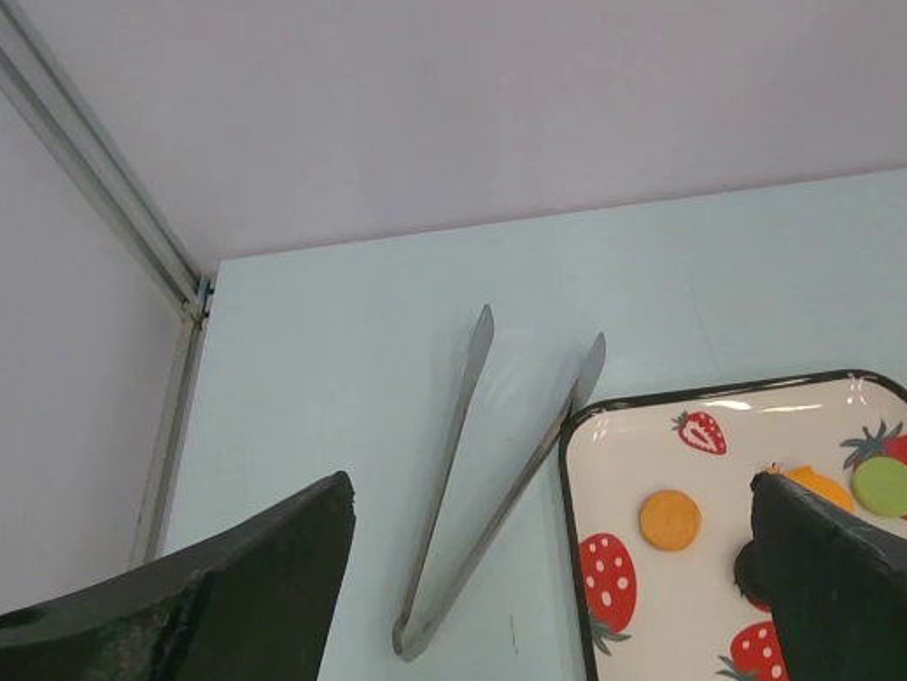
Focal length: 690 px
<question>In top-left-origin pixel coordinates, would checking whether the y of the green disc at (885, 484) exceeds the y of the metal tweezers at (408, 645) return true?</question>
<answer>no</answer>
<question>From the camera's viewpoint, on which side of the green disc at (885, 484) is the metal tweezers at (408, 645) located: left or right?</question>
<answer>left</answer>
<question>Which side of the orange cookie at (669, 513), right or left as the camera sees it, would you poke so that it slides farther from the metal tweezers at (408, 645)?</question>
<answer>left</answer>
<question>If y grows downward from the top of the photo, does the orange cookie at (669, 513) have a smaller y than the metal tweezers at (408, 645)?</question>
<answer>yes</answer>
